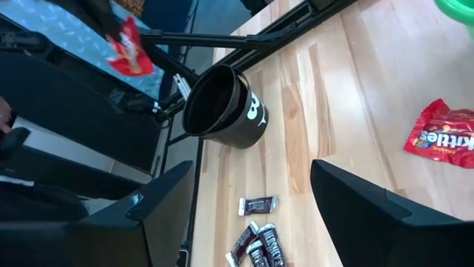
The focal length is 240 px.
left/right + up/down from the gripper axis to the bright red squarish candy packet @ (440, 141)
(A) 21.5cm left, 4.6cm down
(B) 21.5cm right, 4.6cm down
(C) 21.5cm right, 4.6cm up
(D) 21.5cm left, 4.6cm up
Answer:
B
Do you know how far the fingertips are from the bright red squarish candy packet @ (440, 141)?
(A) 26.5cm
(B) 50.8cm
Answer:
A
